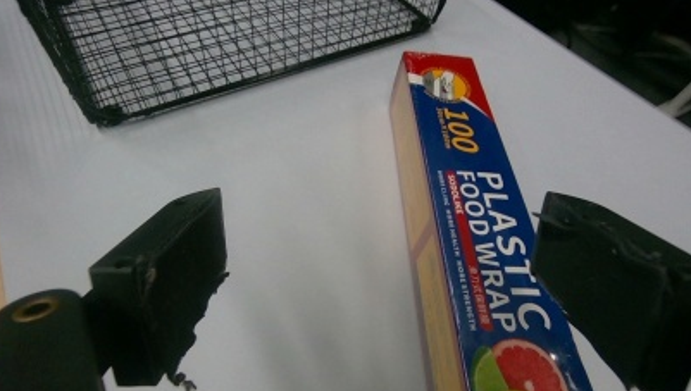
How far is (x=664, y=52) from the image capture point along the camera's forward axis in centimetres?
157.6

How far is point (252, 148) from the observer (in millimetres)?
269

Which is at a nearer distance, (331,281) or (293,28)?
(331,281)

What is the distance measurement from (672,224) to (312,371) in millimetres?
273

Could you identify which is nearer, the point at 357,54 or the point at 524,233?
the point at 524,233

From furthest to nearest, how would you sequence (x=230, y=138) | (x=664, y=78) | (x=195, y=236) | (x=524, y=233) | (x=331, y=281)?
1. (x=664, y=78)
2. (x=230, y=138)
3. (x=331, y=281)
4. (x=524, y=233)
5. (x=195, y=236)

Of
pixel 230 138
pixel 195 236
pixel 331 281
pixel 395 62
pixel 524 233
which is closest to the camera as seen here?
pixel 195 236

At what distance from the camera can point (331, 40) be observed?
353 millimetres

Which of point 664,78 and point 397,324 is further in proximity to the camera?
point 664,78

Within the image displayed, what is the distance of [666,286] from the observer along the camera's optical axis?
62 millimetres

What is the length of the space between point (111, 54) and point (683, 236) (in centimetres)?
46.1

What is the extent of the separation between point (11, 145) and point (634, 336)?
0.336m

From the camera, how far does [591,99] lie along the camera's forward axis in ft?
1.132

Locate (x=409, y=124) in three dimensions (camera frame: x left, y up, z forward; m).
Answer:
(-0.041, 0.046, 0.242)

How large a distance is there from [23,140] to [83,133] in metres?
0.037

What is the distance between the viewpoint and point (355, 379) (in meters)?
0.189

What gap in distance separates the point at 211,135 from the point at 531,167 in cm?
24.2

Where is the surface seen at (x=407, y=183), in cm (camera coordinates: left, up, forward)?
(-4.0, 0.8, 24.1)

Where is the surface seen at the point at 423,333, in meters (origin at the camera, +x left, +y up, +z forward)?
(-0.043, -0.076, 0.207)

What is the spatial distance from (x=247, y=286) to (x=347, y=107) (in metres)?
0.164

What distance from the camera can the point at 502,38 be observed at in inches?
15.35

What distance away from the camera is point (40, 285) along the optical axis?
0.648 ft

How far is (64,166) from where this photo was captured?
9.57 inches
